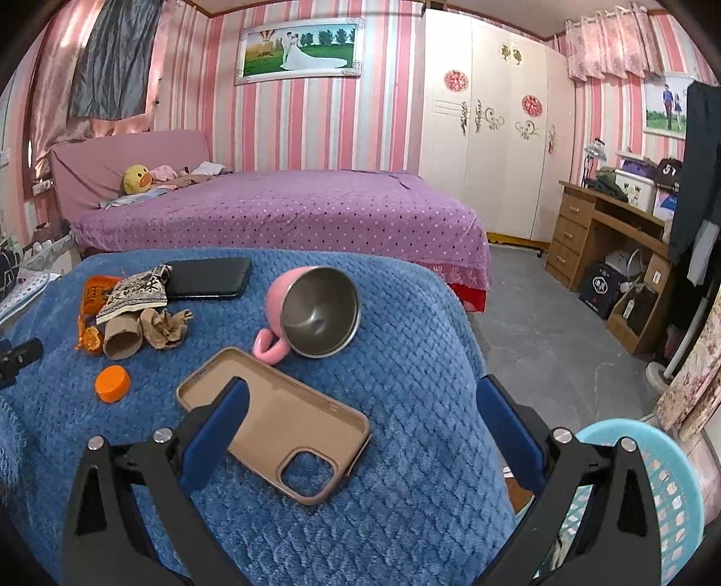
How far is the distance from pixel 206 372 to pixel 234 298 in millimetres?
128

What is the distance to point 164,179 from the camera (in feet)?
5.415

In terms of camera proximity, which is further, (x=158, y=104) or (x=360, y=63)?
(x=360, y=63)

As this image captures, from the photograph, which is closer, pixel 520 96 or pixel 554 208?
pixel 520 96

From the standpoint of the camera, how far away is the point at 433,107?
1.808 meters

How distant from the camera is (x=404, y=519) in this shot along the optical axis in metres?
0.120

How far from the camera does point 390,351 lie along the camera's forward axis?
0.242 meters

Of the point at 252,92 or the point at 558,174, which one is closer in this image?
the point at 558,174

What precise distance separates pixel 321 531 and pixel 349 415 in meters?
0.084

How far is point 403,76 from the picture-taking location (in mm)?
2132

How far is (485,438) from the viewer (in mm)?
173

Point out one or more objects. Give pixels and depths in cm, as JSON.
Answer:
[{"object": "tan phone case", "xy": [280, 424], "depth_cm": 17.4}]

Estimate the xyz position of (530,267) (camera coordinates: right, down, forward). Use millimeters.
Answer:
(1331, -224, 1893)

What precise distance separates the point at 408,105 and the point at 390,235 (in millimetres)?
2222

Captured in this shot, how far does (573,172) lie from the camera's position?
6.359 feet

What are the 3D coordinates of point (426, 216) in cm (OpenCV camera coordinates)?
(22.2, -27.3, 90.9)

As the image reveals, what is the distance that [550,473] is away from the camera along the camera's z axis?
0.167ft

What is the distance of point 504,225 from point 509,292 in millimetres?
1080
